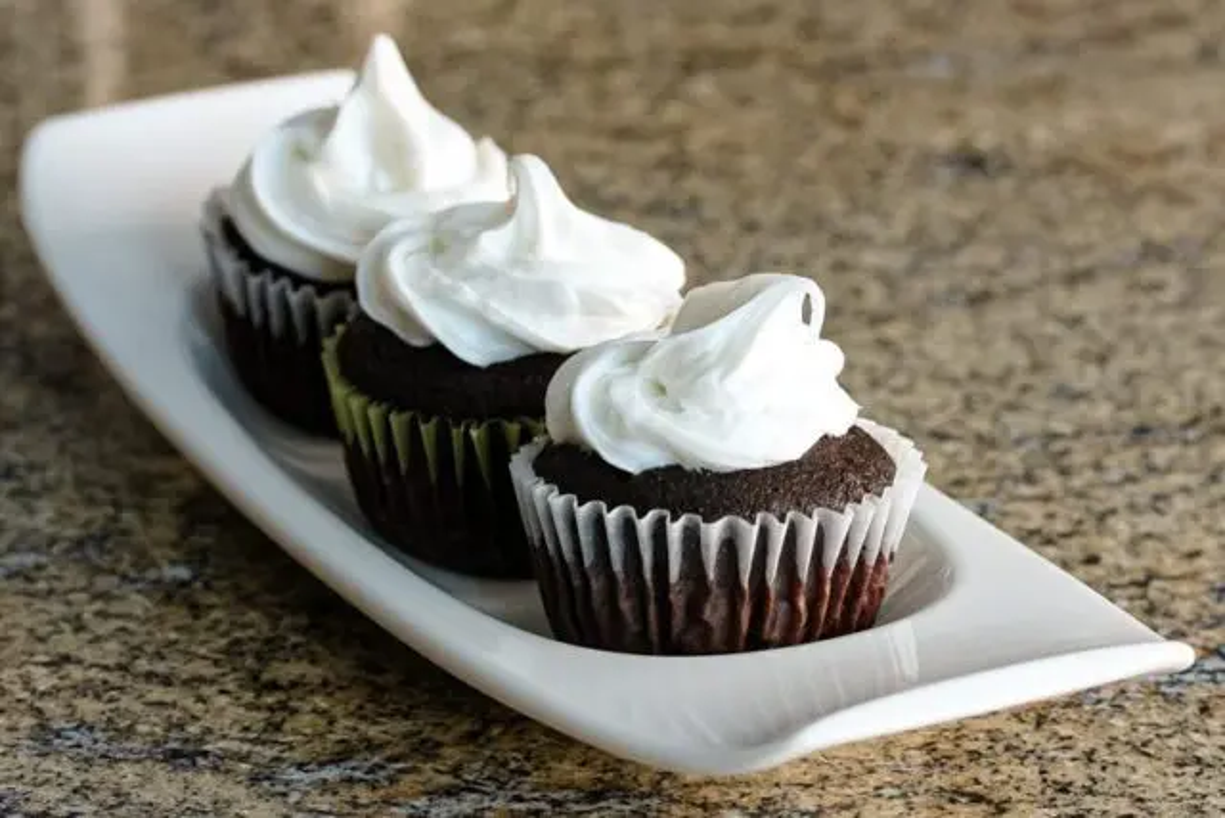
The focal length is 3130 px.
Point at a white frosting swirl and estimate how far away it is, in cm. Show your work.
Pixel: (519, 274)
Edge pixels: (358, 278), (684, 271)
Apparent size = sqrt((684 - 358)^2 + (278 - 271)^2) = 326 px
True size: about 6.0 cm
Depth = focal length * true size / apparent size = 3130 * 6.0 / 326 = 57.6 cm
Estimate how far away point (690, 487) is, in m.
0.53
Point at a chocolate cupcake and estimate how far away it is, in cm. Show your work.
Pixel: (477, 359)
Edge pixels: (378, 527), (569, 202)
Apparent size = sqrt((569 - 378)^2 + (527 - 202)^2) = 377 px
True size: about 6.9 cm
Depth = focal length * true size / apparent size = 3130 * 6.9 / 377 = 57.3 cm
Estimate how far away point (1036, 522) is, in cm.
61.1
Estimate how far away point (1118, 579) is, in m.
0.59
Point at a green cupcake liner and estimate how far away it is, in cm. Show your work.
Pixel: (433, 477)
Edge pixels: (324, 372), (531, 571)
Apparent size = sqrt((531 - 324)^2 + (571 - 372)^2) = 287 px
True size: about 5.3 cm
Depth = focal length * true size / apparent size = 3130 * 5.3 / 287 = 57.8 cm
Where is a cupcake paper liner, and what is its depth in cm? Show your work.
Pixel: (711, 566)
Edge pixels: (538, 573), (890, 558)
Apparent size = sqrt((890 - 538)^2 + (573 - 558)^2) = 352 px
True size: about 6.0 cm
Depth = focal length * true size / apparent size = 3130 * 6.0 / 352 = 53.4 cm
